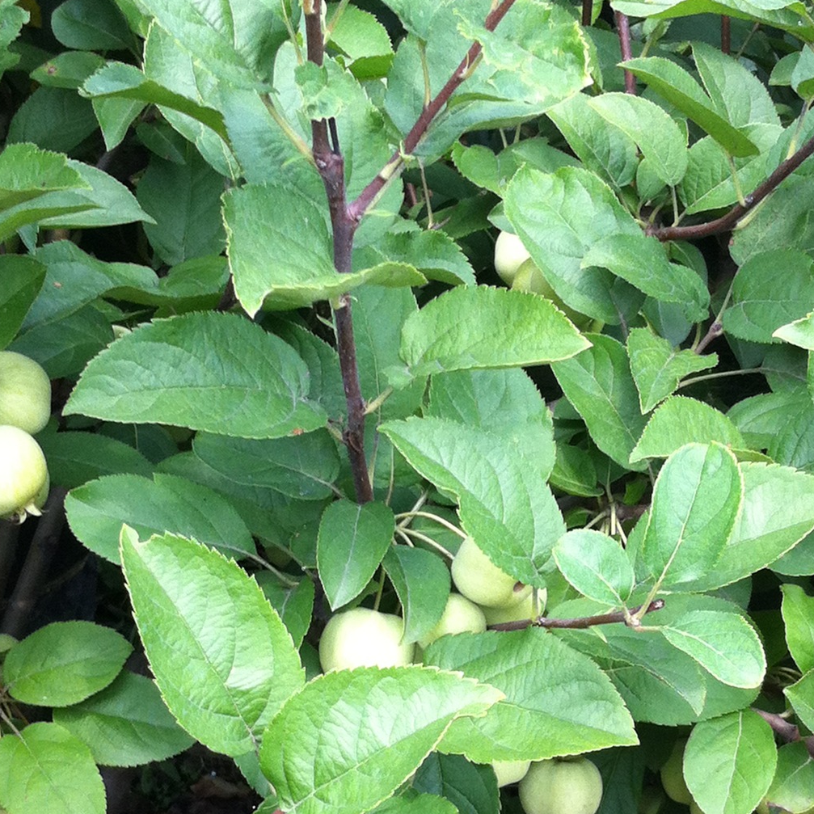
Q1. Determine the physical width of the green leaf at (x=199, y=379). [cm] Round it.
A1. Around 4 cm across.

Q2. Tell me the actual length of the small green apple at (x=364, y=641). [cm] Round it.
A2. It measures roughly 3 cm.

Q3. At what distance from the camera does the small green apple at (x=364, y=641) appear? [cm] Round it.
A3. Roughly 66 cm from the viewpoint.

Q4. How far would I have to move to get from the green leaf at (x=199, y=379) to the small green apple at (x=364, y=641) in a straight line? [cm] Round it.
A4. Straight line: 11 cm.

